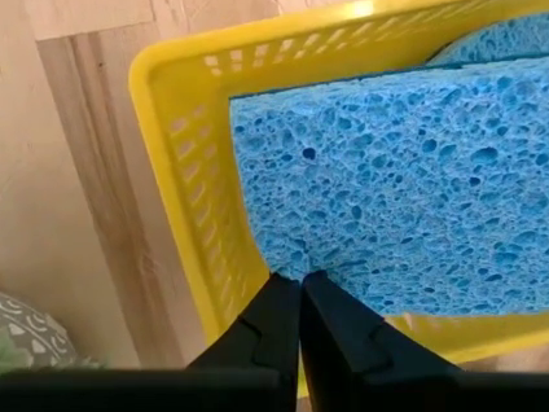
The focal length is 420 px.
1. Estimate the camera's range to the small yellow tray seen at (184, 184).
117 mm
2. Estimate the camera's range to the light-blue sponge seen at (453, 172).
95 mm
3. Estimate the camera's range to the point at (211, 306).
126 mm
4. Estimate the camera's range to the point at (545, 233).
101 mm
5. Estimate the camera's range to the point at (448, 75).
88 mm
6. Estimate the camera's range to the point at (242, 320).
75 mm
